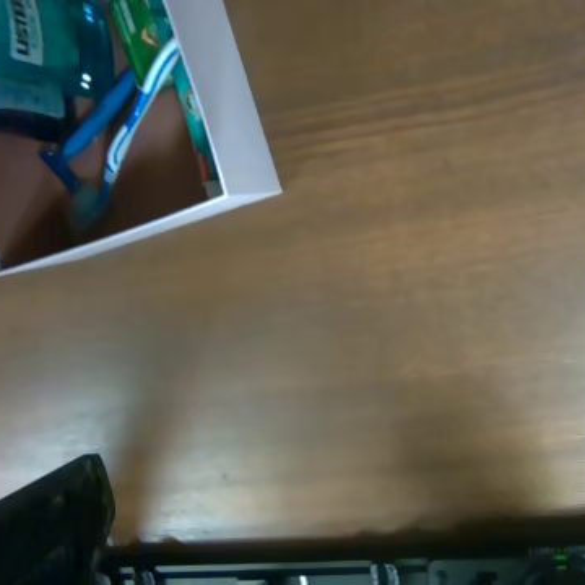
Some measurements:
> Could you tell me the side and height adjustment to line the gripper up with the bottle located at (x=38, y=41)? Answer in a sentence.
For the TCP to aim directly at the bottle located at (x=38, y=41), the required in-plane correction is 21.0 centimetres left and 7.8 centimetres up.
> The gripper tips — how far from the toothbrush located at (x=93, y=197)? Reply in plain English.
Distance from the fingertips to the toothbrush located at (x=93, y=197): 41.7 centimetres.
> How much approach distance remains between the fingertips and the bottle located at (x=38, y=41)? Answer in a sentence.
The forward offset of the bottle located at (x=38, y=41) from the gripper's fingertips along the tool axis is 29.6 centimetres.
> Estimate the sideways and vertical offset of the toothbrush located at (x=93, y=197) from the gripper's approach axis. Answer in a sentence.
To center the toothbrush located at (x=93, y=197) on the tool axis, the gripper moves 22.4 centimetres left and 3.8 centimetres down.
